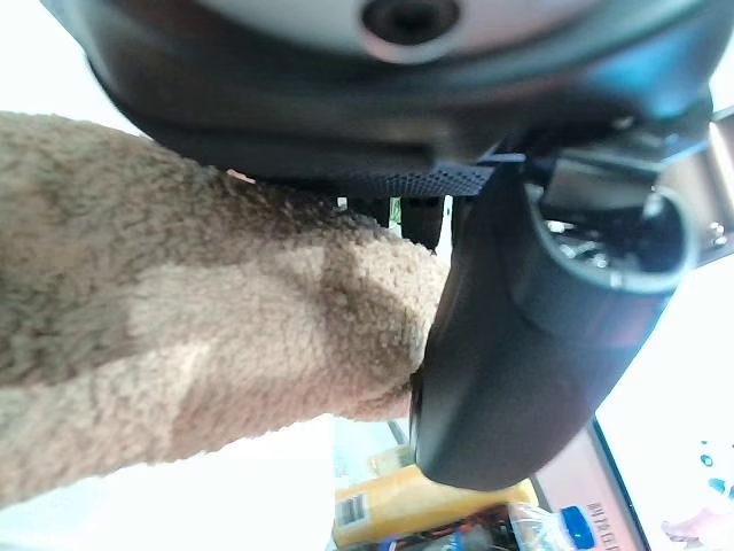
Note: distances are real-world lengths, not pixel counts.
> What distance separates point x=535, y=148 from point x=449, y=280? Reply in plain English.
Approximately 27 millimetres.
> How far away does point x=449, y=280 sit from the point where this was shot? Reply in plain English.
It's about 69 millimetres away.
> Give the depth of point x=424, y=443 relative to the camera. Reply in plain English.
The depth is 77 millimetres.
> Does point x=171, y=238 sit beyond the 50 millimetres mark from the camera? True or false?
True.
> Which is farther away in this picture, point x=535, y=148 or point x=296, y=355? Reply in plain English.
That's point x=296, y=355.
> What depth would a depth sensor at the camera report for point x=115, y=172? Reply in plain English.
Estimated at 62 millimetres.
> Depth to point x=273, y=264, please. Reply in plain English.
Depth: 74 millimetres.
